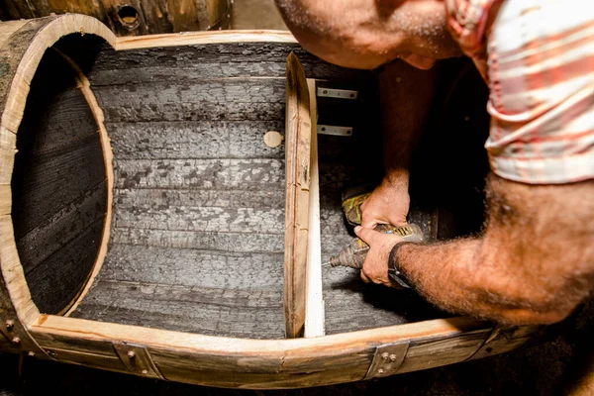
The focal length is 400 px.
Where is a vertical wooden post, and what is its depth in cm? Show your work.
Pixel: (296, 197)
Opposite edges: (294, 336), (296, 56)
Size in pixels = √((296 − 294)² + (336 − 56)²) = 280 px
True size ≈ 54.0 cm
Distance = focal length × true size ÷ size in pixels = 400 × 54.0 ÷ 280 = 77.1 cm
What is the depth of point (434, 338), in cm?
75.7
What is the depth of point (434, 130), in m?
1.087
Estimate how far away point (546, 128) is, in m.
0.478
